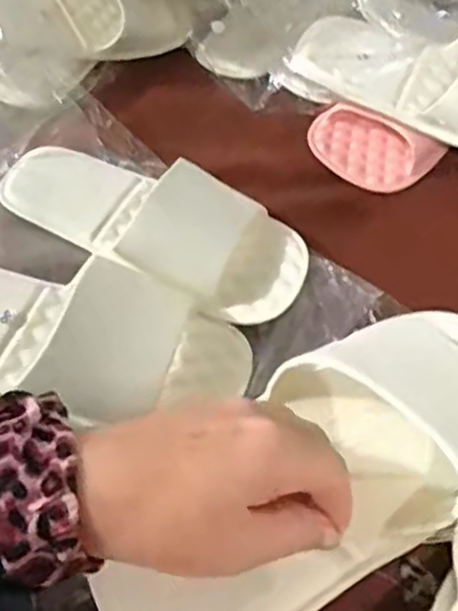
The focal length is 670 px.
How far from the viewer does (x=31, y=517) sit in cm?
25.2

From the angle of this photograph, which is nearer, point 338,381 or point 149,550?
point 149,550

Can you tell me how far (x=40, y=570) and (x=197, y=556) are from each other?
0.195 ft

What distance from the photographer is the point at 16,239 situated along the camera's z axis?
1.509 feet

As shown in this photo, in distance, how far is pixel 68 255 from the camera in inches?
17.80

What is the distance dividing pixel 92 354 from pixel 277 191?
0.217 m

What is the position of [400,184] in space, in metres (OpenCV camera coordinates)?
(0.131, -0.095, 0.527)

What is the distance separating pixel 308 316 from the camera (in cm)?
42.7

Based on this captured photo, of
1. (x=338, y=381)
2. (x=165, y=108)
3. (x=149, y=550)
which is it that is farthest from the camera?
(x=165, y=108)

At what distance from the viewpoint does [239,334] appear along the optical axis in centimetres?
42.4

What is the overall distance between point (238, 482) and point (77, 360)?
144 millimetres

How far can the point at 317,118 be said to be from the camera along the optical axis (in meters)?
0.565

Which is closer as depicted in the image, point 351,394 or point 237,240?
point 351,394

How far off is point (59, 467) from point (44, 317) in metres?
0.174

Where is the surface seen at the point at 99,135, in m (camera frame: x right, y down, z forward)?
(-0.103, -0.135, 0.515)

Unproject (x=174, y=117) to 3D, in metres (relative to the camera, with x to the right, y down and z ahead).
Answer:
(-0.046, -0.162, 0.561)

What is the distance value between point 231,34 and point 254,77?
0.165 ft

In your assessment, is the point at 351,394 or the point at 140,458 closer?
the point at 140,458

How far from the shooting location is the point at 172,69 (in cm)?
60.2

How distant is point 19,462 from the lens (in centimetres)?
25.5

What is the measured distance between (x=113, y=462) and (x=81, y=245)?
22.5cm

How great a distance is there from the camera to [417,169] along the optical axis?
53.8 cm

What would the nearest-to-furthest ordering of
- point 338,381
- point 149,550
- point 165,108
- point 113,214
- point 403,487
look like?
1. point 149,550
2. point 403,487
3. point 338,381
4. point 113,214
5. point 165,108
